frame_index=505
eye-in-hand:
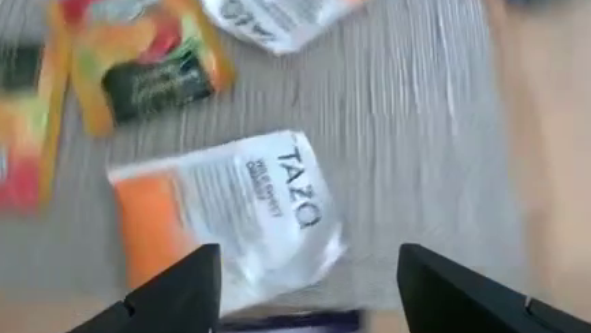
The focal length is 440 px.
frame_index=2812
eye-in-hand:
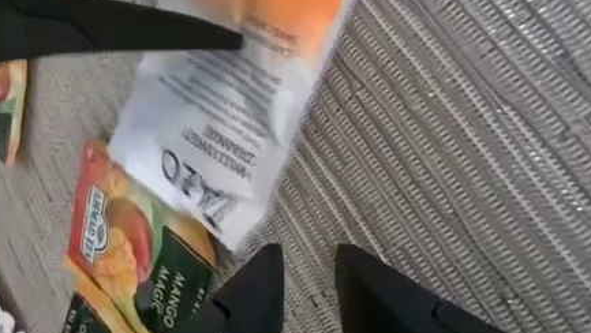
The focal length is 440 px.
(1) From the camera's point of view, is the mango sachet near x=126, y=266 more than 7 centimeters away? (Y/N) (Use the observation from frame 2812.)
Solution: Y.
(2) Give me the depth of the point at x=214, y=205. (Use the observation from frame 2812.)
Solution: 13.4 centimeters.
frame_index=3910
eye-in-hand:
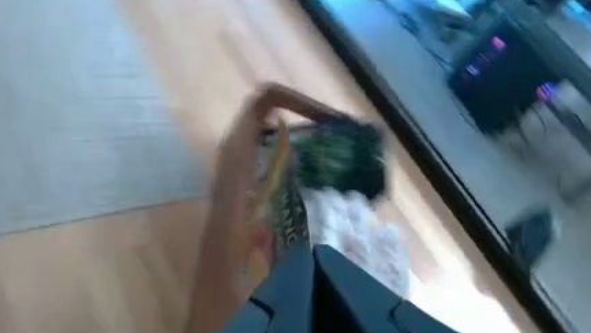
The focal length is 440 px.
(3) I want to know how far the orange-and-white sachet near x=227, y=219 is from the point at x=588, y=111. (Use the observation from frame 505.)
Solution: 18.5 centimeters.
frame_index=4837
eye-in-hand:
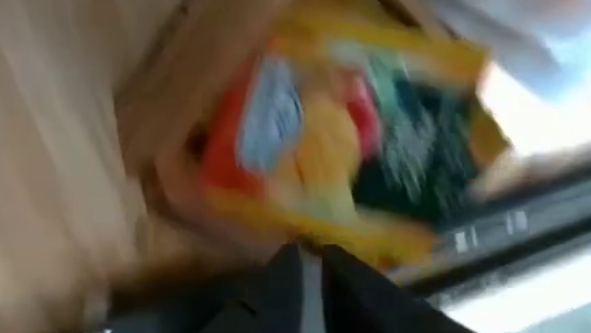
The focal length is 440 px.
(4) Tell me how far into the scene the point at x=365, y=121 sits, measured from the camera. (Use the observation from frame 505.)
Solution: 20.1 centimeters.
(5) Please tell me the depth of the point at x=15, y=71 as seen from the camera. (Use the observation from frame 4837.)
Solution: 13.8 centimeters.
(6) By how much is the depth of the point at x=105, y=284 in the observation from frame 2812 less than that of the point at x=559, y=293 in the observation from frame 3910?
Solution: 203.5 centimeters.
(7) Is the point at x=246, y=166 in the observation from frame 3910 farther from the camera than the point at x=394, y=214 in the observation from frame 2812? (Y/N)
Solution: Y.
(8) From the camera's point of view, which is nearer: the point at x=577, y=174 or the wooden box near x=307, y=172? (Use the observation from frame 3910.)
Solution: The wooden box near x=307, y=172.
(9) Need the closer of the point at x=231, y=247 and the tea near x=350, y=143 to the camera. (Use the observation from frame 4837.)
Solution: The tea near x=350, y=143.
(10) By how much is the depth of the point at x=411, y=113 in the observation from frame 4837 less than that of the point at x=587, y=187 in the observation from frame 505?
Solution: 5.2 centimeters.
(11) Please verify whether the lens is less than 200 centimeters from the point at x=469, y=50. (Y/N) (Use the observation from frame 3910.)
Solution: N.
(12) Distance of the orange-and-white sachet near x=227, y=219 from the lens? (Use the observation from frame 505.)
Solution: 17.1 centimeters.
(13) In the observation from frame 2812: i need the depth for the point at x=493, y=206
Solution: 9.1 centimeters.
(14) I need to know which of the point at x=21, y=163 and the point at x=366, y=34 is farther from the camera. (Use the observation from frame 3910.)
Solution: The point at x=366, y=34.
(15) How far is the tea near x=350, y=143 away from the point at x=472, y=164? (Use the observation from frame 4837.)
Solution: 4.5 centimeters.
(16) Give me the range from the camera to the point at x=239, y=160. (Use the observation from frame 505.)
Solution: 18.3 centimeters.
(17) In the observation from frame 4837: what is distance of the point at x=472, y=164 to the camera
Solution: 16.1 centimeters.
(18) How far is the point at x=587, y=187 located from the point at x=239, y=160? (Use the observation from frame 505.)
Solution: 15.9 centimeters.
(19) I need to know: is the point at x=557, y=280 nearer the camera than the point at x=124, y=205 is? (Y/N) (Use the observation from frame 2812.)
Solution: Y.
